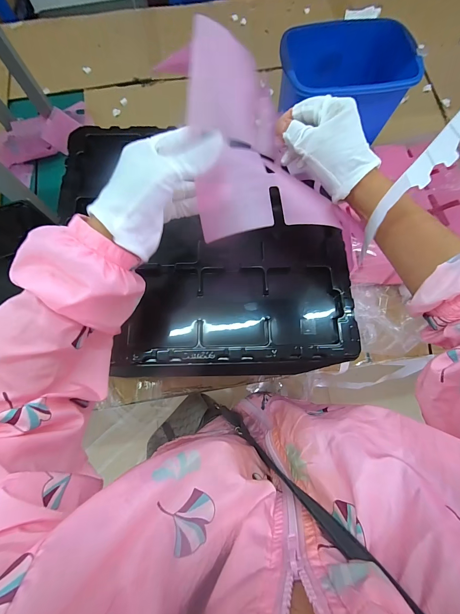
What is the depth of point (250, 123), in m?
0.23
